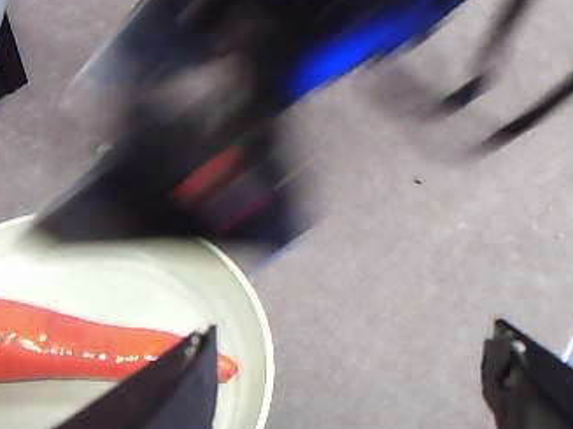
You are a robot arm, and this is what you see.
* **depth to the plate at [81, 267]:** 45cm
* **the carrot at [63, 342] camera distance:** 41cm
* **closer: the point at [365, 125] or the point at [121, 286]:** the point at [121, 286]
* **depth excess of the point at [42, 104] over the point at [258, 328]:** 10cm
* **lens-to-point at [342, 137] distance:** 52cm
